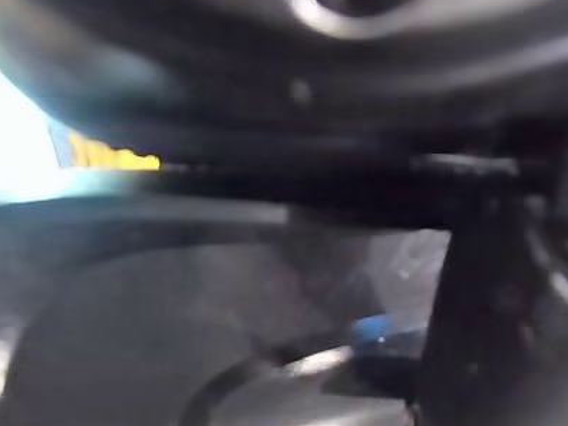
Q1. Estimate the distance between the camera and the shell @ (168, 387). (in cm) Digits only.
A1. 8.9

Q2. Which is further into the scene, pixel (185, 46) or pixel (306, 352)?
A2. pixel (306, 352)

Q3. What's the distance from my viewpoint to pixel (33, 418)? (in cm) Digits only.
A3. 8.6

Q4. What's the z-distance of pixel (422, 58) from the camera? (in cm) Digits only.
A4. 4.8

Q5. what depth is pixel (147, 182) at
(in cm) Digits only.
A5. 7.5

